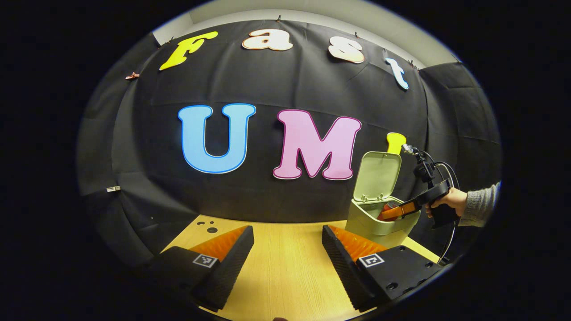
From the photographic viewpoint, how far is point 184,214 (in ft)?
2.027

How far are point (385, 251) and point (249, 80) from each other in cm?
64.3

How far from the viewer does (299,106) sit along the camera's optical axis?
514mm

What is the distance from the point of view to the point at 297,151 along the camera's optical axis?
559 millimetres

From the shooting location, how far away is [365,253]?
0.075m

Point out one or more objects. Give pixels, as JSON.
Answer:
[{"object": "wooden table", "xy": [285, 276]}, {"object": "red can", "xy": [388, 207]}]

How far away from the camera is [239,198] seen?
608mm

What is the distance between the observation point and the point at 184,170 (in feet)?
1.770

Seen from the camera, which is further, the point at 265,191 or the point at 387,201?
the point at 265,191

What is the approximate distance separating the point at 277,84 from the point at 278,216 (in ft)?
2.196

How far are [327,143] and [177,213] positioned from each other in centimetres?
89.9

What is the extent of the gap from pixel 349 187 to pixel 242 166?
510mm

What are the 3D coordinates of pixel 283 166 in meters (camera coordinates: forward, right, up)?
(0.571, -0.008, -0.009)

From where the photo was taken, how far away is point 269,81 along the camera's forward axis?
18.79 inches

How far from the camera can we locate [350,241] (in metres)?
0.102

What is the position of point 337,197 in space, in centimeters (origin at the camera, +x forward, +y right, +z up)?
(64.9, 25.6, -18.2)
